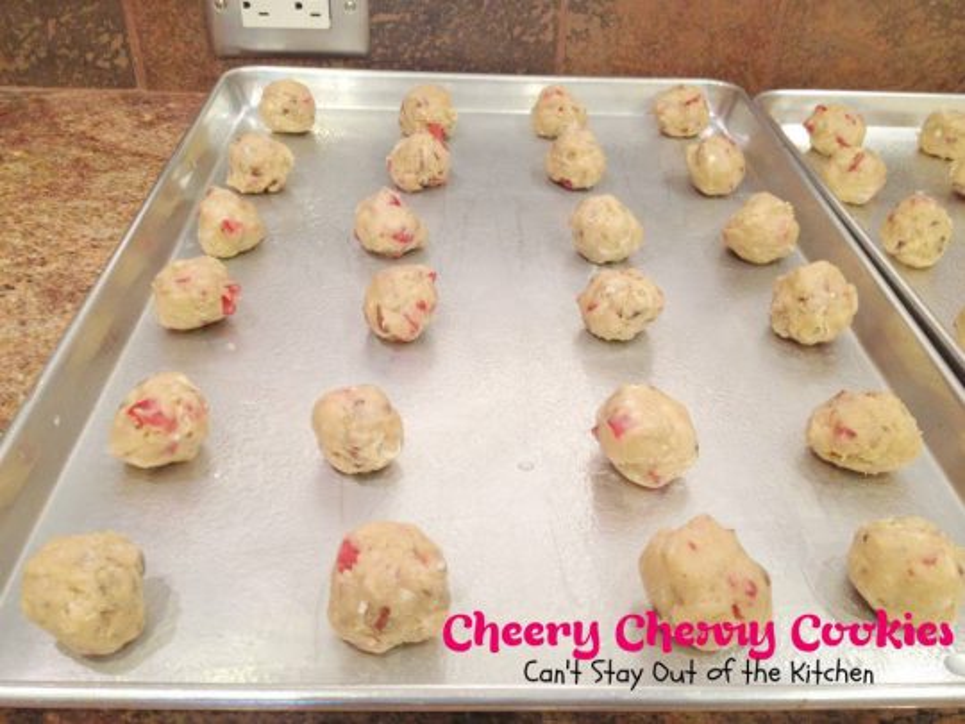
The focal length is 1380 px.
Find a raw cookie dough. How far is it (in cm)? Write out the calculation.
Location: (388, 587)
Endpoints: (372, 653), (402, 524)
Apparent size = √((402 − 372)² + (653 − 524)²) = 132 px
Actual size ≈ 4.1 cm
Depth = focal length × actual size / apparent size = 1380 × 4.1 / 132 = 42.9 cm
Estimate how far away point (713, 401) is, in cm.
53.7
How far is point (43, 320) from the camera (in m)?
0.54
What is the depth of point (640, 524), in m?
0.48
